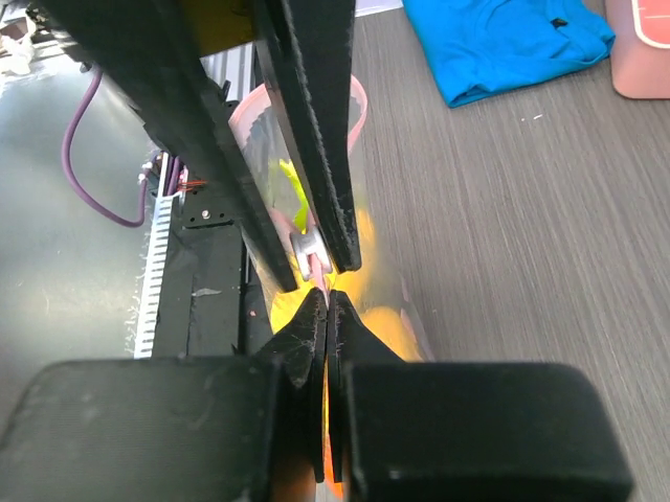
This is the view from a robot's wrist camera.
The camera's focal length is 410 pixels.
The depth of the point at (223,134) minus the depth of the point at (431,448) comes out to 57 millimetres.
The camera sees the point at (178,114) at a depth of 82 millimetres.
Between the point at (223,134) and the point at (292,241), the distance is 41 millimetres.
Measured in 3D, the distance from the point at (431,448) to the point at (348,315) is 84 millimetres.
The camera is separated from the point at (94,364) by 35 millimetres.
The camera's distance to the point at (292,241) comes out to 120 millimetres.
